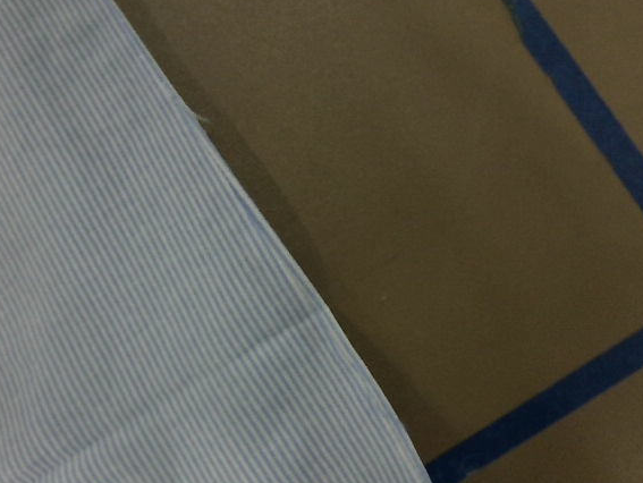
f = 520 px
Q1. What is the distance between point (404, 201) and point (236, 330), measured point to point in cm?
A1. about 6.8 centimetres

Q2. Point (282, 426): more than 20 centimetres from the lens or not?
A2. no

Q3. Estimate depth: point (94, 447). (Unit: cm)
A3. about 16.9 centimetres

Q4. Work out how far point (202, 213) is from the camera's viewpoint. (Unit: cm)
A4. about 17.2 centimetres

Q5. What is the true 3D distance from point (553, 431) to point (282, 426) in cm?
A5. about 8.4 centimetres

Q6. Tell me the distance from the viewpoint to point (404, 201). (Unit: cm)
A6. about 17.1 centimetres

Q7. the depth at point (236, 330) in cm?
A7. about 16.8 centimetres

